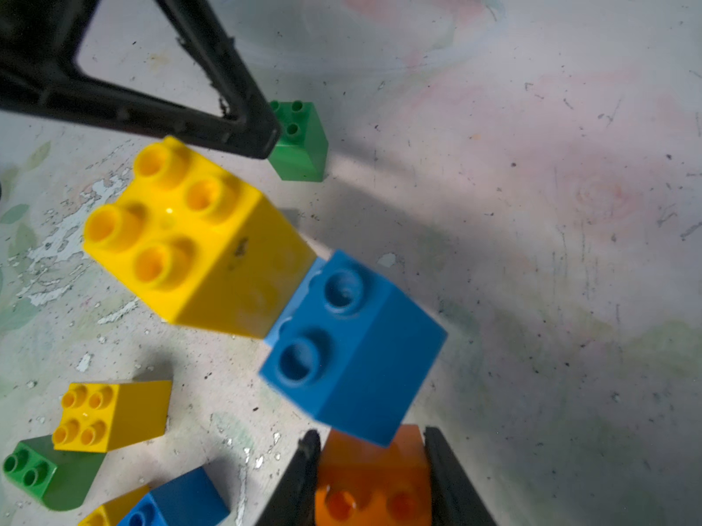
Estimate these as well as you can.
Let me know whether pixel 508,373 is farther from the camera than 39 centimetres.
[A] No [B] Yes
A
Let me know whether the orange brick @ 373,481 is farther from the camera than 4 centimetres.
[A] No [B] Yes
B
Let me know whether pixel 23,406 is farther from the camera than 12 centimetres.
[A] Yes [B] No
A
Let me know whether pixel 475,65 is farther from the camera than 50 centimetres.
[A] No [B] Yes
A
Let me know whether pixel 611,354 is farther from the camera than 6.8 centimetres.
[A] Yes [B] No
A
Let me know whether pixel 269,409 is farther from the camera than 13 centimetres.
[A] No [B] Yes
B
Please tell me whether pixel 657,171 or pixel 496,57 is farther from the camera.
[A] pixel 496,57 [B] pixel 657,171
A
